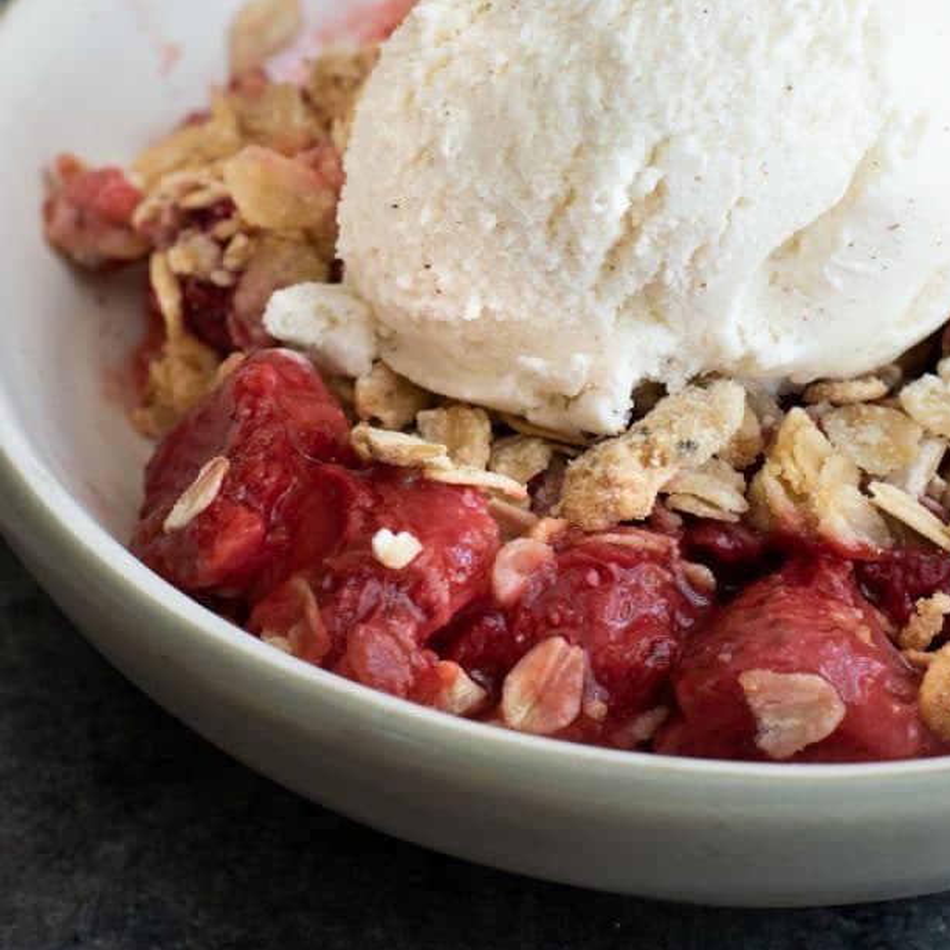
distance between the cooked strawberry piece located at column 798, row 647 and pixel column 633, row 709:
1.7 cm
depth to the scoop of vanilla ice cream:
29.9 cm
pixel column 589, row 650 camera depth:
28.6 cm
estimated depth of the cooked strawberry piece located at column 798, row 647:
28.1 cm
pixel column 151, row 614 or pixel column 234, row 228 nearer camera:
Pixel column 151, row 614
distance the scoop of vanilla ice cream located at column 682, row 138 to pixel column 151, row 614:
6.4 cm
